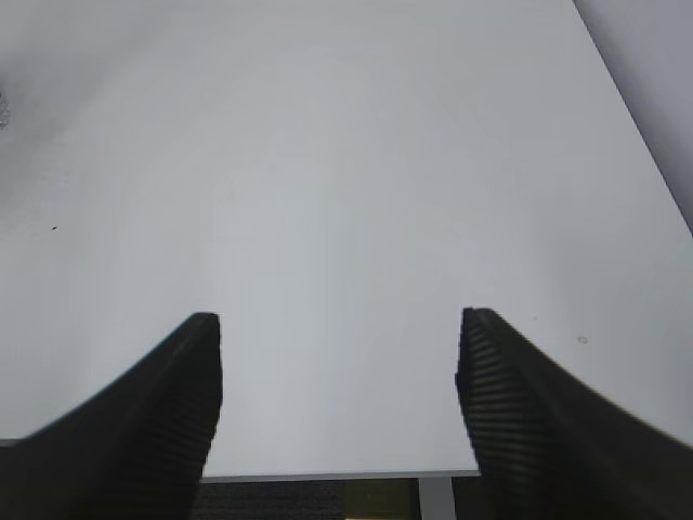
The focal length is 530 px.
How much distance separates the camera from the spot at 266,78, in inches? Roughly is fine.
21 in
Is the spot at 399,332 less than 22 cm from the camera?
no
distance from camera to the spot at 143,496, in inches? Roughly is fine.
3 in
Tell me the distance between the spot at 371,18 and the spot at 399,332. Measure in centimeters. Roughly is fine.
38 cm
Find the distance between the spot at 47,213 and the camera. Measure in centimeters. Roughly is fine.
43 cm
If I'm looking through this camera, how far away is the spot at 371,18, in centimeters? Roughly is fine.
60 cm
